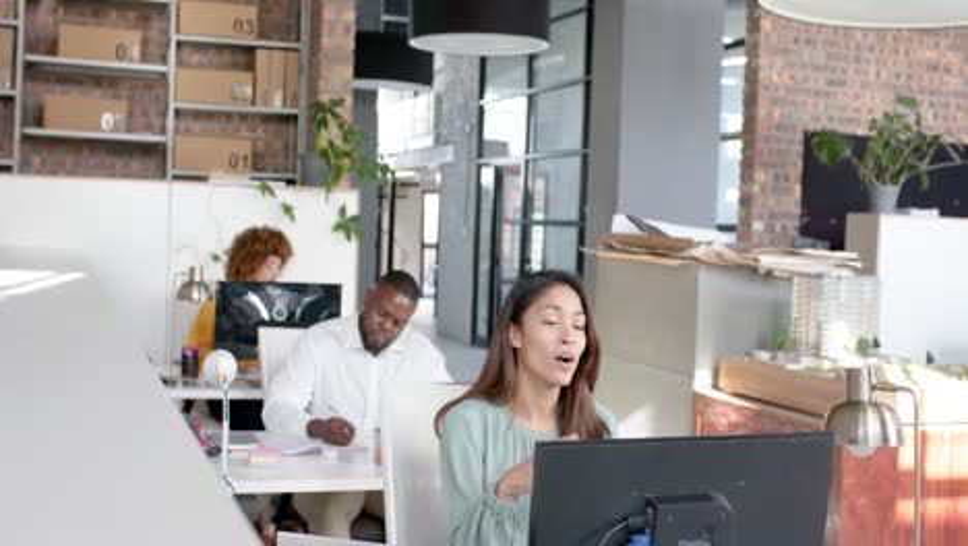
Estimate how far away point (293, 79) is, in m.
8.711
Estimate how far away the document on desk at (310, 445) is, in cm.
402.0
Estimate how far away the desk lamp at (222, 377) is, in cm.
344.7
